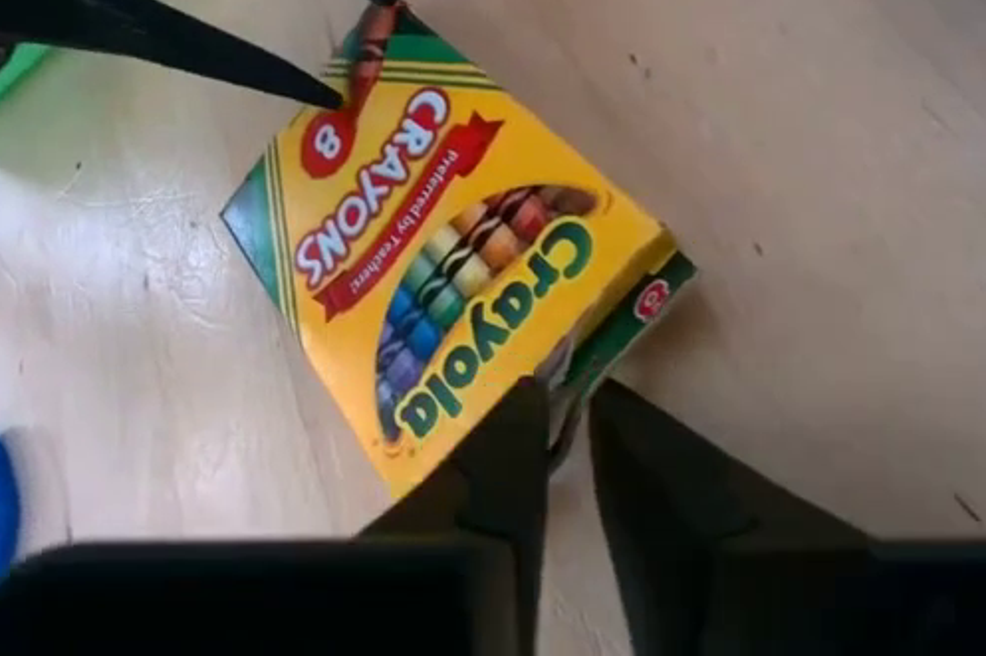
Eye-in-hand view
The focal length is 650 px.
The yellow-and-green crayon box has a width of 6.8 cm.
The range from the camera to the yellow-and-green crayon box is 11.7 cm.
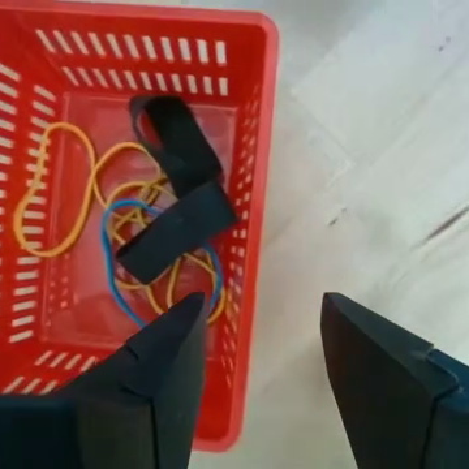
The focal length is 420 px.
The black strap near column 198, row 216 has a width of 1.8 cm.
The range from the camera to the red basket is 17.8 cm.
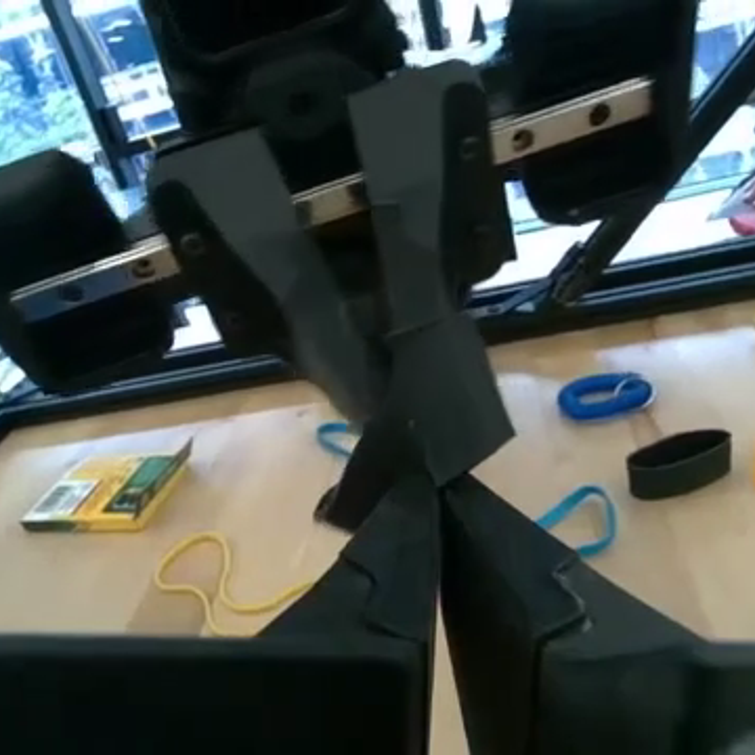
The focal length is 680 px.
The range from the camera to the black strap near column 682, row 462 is 33.9 cm.
